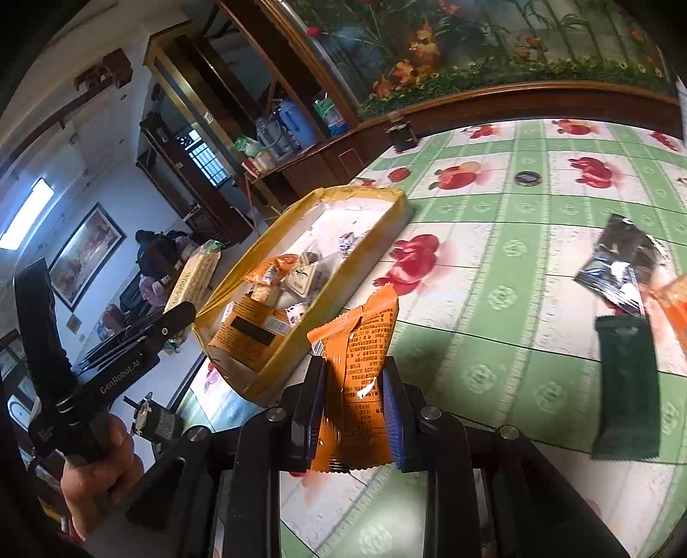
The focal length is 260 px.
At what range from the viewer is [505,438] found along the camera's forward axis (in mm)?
63

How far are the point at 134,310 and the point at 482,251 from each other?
5.082 meters

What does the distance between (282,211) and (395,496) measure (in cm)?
225.0

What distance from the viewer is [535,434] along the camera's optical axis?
0.109 m

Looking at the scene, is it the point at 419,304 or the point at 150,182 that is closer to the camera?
the point at 419,304

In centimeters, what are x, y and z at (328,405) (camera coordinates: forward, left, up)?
(10.9, 1.0, -4.8)

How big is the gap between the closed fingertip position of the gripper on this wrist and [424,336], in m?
0.090

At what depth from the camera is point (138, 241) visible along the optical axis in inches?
91.97

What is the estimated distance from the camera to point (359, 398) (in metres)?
0.107

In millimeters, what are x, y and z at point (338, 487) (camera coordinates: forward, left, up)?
(147, 9, -132)

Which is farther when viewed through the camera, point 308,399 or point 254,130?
point 254,130

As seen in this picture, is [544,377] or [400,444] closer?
[400,444]

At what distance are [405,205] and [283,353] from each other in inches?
8.54

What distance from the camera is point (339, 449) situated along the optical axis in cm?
9.9

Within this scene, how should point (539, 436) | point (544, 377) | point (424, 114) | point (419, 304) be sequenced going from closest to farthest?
point (539, 436) → point (544, 377) → point (419, 304) → point (424, 114)

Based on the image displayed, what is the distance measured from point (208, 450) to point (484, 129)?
601mm

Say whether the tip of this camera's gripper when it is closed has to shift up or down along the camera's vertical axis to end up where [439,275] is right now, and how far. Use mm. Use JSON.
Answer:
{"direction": "up", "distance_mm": 55}

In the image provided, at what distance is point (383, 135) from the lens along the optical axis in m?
1.210

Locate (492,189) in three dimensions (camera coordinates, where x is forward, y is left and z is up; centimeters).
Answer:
(27.5, -17.6, 13.2)

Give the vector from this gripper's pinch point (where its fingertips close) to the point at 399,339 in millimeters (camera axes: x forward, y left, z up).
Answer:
(80, -38, 1)

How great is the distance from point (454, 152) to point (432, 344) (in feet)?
1.237

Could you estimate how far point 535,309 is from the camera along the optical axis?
0.521 feet

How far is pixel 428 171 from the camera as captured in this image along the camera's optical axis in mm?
388

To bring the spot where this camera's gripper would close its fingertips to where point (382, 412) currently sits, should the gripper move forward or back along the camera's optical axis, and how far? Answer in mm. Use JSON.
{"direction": "back", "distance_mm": 27}

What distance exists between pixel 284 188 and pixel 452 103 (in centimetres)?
153.0

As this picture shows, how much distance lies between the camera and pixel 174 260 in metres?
2.626

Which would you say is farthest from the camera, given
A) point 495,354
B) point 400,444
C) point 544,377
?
point 495,354
